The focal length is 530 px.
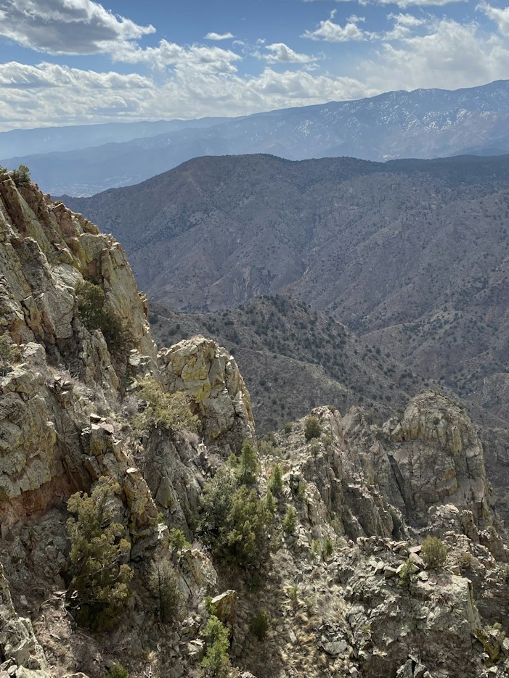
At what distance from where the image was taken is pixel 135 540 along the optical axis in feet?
62.4

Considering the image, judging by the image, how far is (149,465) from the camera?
23198mm

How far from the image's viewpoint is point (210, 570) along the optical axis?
21.7 m

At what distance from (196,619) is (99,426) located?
7381 mm

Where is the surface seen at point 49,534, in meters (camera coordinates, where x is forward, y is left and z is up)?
(17.51, 6.50, -6.13)

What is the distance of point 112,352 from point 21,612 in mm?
17647

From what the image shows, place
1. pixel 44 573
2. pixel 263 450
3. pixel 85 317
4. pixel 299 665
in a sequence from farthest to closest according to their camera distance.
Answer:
pixel 263 450, pixel 85 317, pixel 299 665, pixel 44 573

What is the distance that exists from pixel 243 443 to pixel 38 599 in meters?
17.2

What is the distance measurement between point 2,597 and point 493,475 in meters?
75.8

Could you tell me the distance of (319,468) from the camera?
42042 mm

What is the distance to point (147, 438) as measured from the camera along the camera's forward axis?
2389cm

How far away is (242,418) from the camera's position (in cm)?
3562

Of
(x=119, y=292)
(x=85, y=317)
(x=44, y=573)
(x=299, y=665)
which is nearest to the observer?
(x=44, y=573)

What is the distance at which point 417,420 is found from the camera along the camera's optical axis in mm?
66364

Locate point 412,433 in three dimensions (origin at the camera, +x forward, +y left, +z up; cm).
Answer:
(6583, -1940, -1150)

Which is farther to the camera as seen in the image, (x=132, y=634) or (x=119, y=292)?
(x=119, y=292)

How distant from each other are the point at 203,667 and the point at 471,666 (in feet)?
33.8

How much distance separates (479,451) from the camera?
64607mm

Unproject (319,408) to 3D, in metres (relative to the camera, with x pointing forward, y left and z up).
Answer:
(62.85, -7.67, -8.03)

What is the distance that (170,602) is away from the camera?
18.3m

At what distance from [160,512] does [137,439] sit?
10.2 feet

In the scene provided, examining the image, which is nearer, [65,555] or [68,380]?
[65,555]
